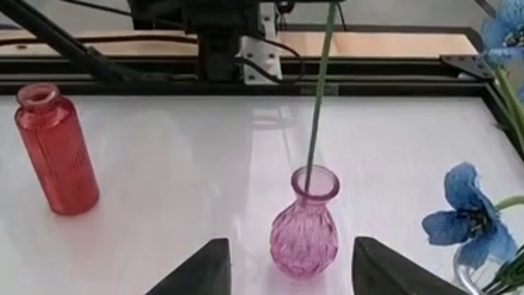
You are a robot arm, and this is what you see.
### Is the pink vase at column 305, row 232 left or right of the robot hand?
Right.

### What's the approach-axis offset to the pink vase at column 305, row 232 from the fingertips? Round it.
About 10 in.

